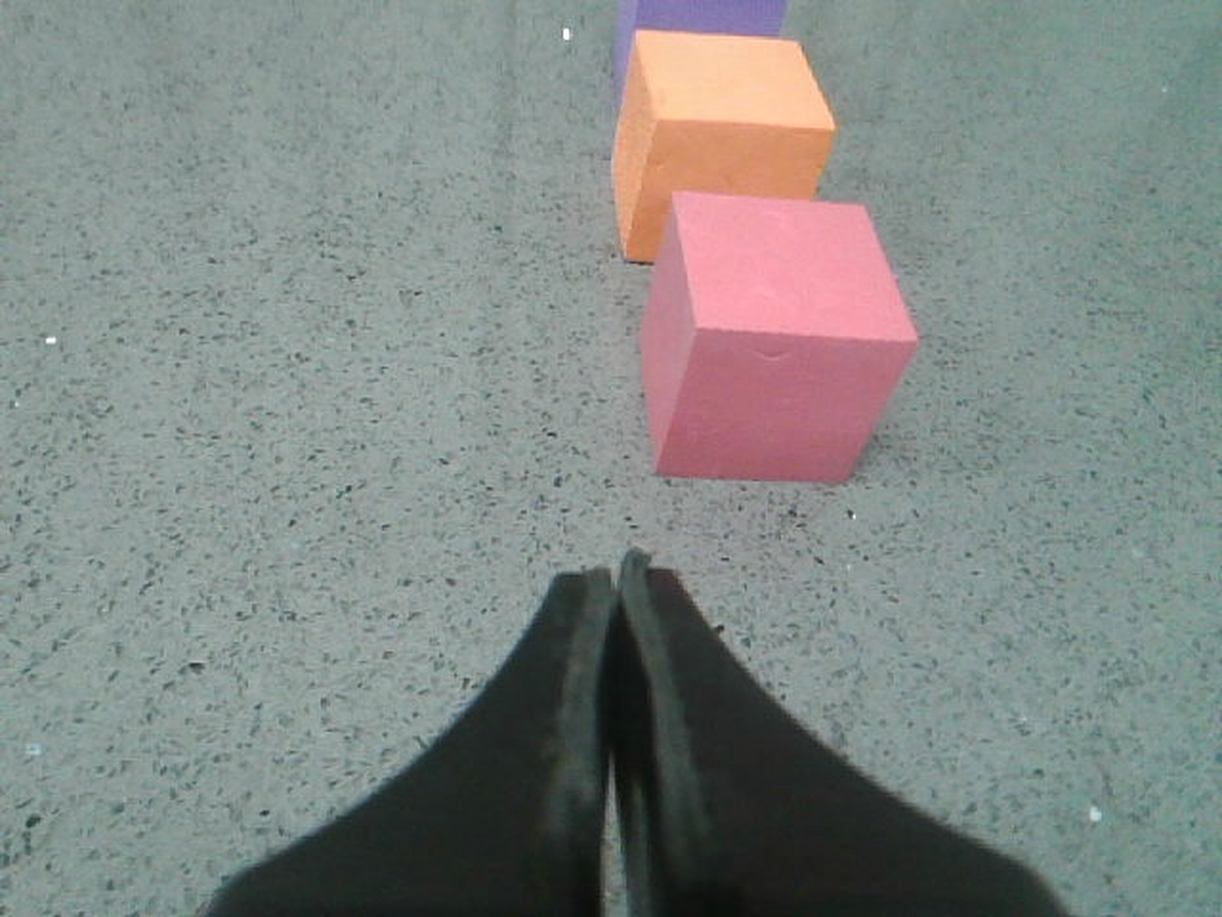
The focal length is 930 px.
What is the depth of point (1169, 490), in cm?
30.4
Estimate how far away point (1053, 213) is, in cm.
40.8
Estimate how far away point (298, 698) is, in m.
0.219
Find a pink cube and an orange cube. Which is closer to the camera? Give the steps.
Pink cube: at (778, 335), depth ≈ 23.9 cm
Orange cube: at (722, 113), depth ≈ 30.8 cm
Comparison: 23.9 < 30.8
Closer: pink cube
